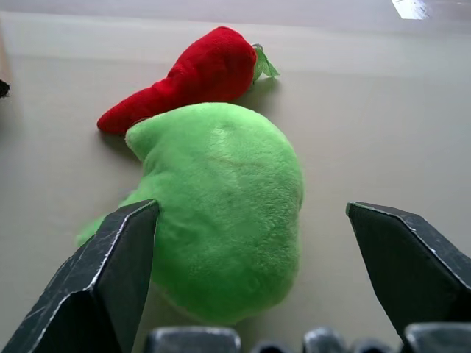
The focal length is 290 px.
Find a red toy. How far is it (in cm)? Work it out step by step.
Pixel: (216, 69)
Edge pixels: (105, 132), (258, 45)
Size in pixels = √((258 − 105)² + (132 − 45)²) = 176 px
True size ≈ 11.2 cm
Depth = focal length × true size / size in pixels = 290 × 11.2 / 176 = 18.5 cm
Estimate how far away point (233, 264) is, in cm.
9.5
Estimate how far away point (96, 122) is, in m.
0.17
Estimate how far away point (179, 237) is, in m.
0.10
